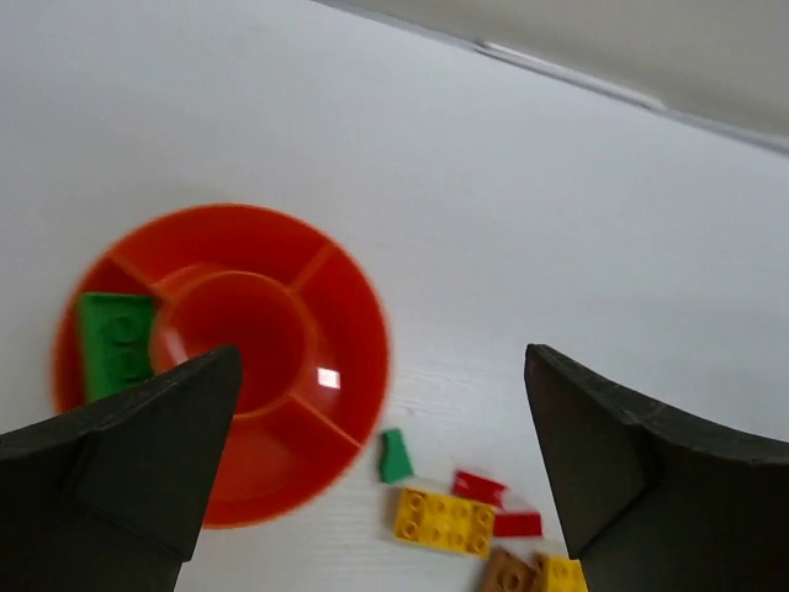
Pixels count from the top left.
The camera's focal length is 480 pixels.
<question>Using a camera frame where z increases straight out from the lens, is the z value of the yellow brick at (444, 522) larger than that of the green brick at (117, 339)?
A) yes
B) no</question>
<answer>A</answer>
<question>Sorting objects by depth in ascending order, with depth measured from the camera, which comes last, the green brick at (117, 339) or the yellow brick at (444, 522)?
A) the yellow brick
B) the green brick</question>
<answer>A</answer>
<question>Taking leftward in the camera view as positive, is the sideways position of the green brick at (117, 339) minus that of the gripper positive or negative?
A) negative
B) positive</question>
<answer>B</answer>
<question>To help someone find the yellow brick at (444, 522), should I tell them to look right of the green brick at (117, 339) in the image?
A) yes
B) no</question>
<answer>A</answer>
